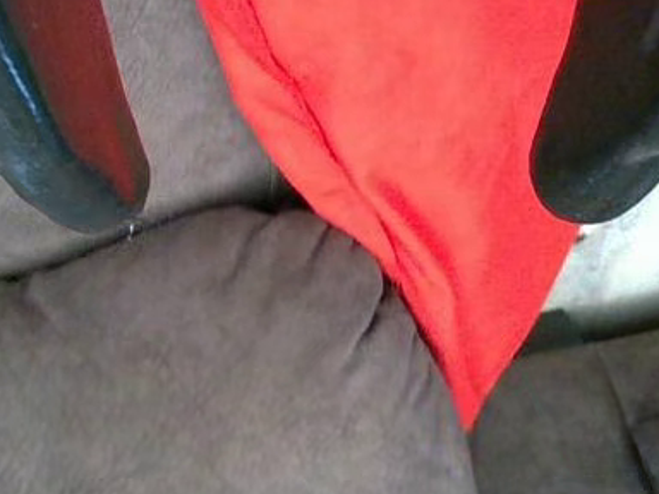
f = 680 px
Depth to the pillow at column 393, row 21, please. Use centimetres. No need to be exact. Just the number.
22
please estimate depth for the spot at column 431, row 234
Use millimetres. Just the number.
288
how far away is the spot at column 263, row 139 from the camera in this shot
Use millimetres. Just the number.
261
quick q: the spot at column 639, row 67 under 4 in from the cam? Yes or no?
yes
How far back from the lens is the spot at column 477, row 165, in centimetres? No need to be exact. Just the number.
28
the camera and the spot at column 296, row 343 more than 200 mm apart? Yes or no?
yes
